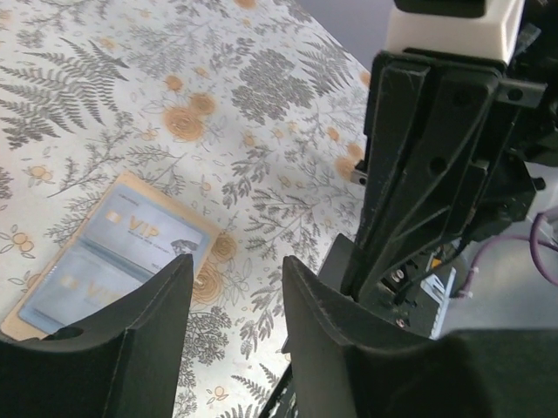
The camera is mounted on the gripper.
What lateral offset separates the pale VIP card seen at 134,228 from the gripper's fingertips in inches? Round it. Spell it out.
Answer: four inches to the left
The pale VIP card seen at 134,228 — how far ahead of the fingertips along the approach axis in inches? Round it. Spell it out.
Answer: four inches
